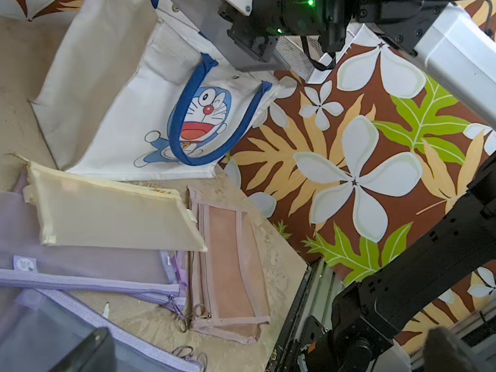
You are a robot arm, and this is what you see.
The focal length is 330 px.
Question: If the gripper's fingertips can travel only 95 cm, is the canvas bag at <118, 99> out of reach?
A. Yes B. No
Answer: B.

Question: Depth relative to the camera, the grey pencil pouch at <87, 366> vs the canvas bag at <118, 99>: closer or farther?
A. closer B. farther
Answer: A.

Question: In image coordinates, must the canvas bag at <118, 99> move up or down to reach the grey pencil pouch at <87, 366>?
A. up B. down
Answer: B.

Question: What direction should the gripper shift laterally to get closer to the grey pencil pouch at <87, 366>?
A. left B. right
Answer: A.

